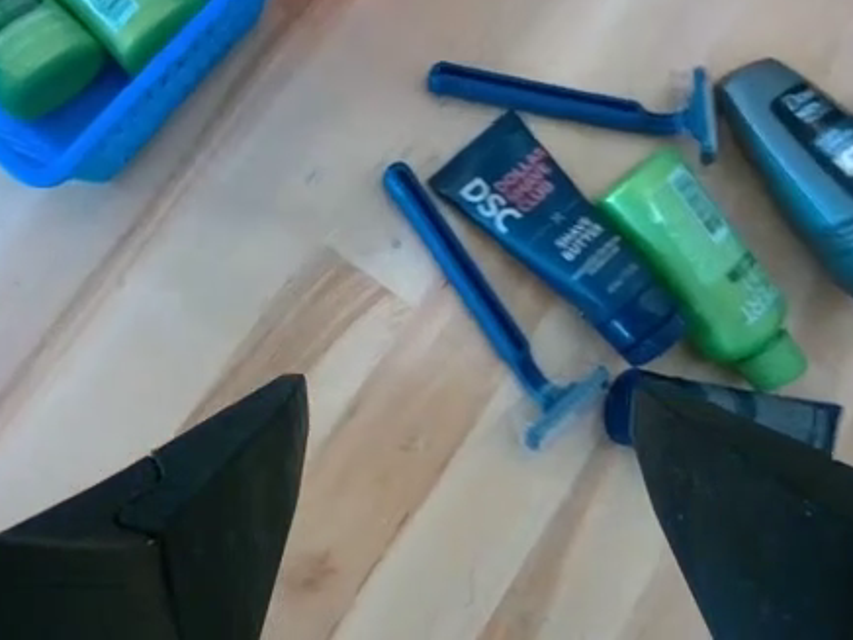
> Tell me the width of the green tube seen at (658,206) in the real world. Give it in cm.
3.1
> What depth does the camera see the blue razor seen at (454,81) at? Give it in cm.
24.1
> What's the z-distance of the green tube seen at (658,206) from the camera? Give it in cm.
22.9
